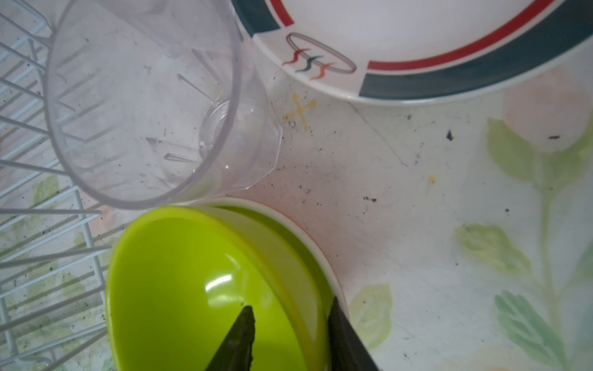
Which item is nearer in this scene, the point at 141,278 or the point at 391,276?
the point at 141,278

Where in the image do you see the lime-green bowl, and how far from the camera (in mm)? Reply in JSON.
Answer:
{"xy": [188, 291], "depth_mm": 121}

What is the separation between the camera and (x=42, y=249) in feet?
0.653

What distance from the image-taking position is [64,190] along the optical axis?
195mm

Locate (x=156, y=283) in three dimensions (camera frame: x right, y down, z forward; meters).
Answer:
(-0.074, 0.049, 0.110)

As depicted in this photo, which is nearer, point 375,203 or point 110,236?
point 375,203

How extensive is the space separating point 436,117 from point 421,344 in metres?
0.135

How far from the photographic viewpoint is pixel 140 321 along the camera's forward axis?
4.17 inches

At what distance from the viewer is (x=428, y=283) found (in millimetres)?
137

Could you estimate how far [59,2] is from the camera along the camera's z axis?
201 millimetres

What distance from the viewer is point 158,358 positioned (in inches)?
4.24

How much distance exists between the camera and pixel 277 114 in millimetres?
158

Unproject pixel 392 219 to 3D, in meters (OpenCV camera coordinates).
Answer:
(0.062, 0.021, 0.142)

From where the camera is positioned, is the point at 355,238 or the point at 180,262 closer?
the point at 180,262

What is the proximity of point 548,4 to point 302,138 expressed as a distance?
0.123 meters

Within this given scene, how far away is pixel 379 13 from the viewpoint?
12.5 cm

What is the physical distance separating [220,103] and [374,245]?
0.148 meters

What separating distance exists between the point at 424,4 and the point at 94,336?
0.339 metres
